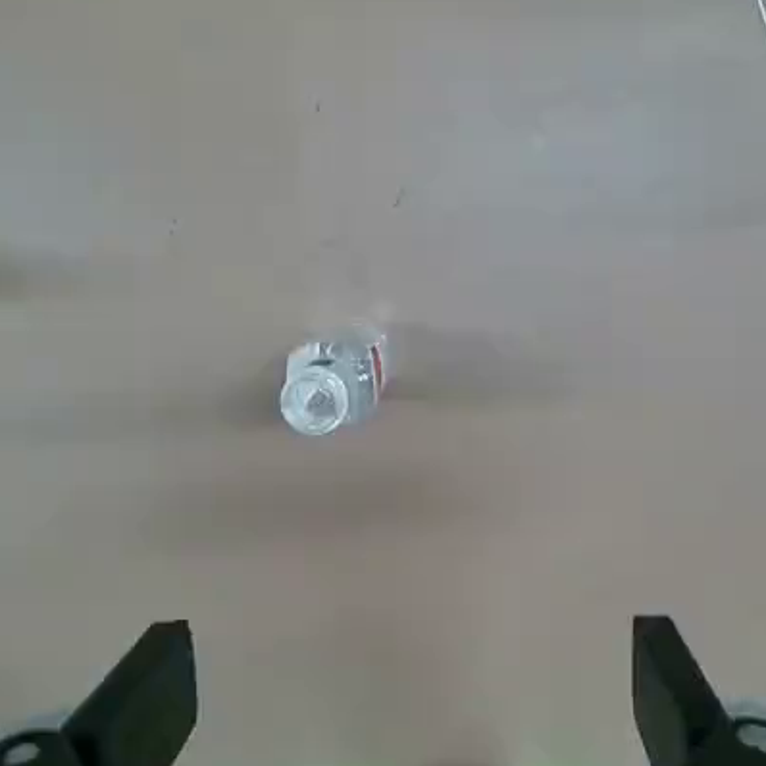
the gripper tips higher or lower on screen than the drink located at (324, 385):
lower
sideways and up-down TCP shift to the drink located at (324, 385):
left: 0.08 meters, then up: 0.00 meters
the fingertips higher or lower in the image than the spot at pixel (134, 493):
lower
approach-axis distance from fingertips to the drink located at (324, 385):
0.31 meters
